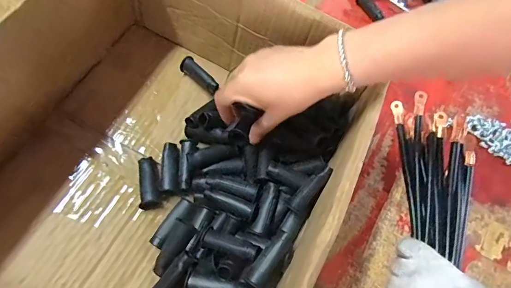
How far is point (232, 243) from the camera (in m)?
0.358
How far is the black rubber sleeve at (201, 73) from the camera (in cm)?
46.8
